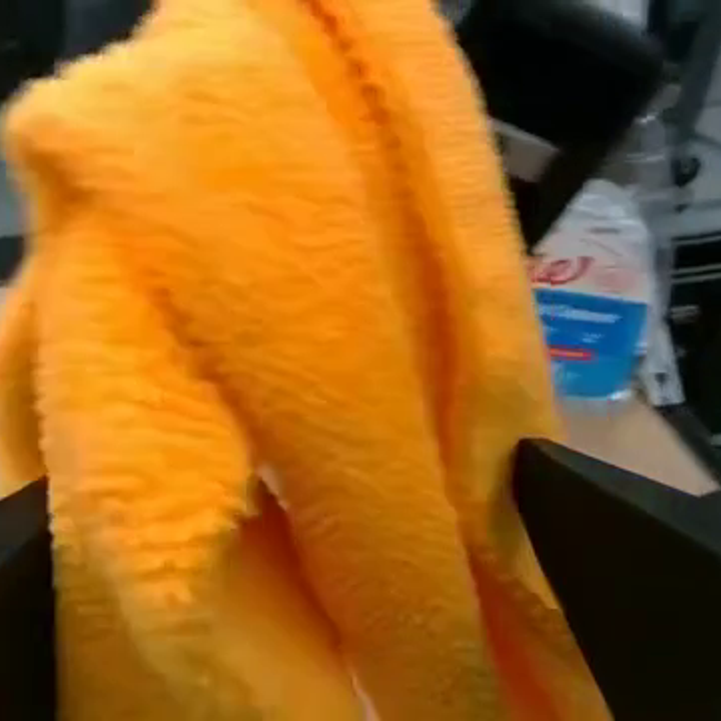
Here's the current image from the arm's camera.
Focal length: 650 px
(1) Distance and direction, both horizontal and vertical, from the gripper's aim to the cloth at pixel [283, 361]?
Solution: You'd go 0.3 in left and 1.2 in up.
